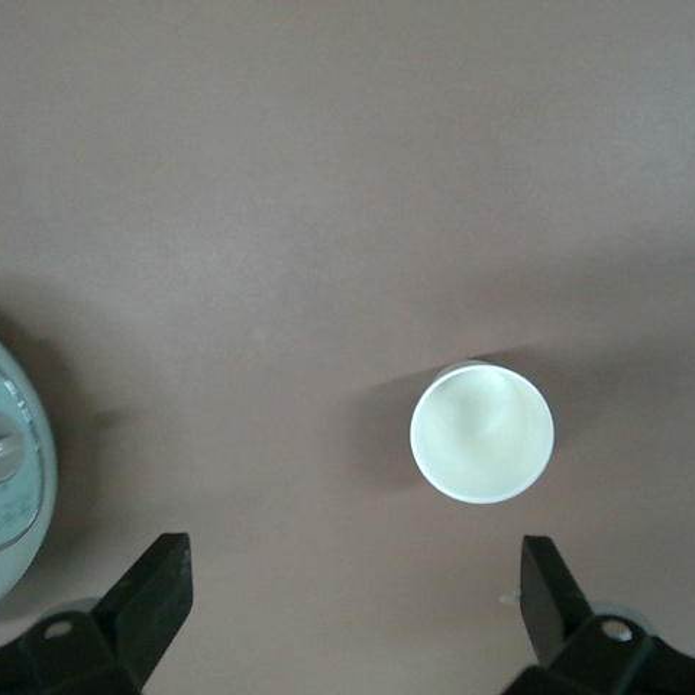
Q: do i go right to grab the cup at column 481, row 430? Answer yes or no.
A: yes
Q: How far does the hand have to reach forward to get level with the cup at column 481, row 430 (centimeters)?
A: 21.7 cm
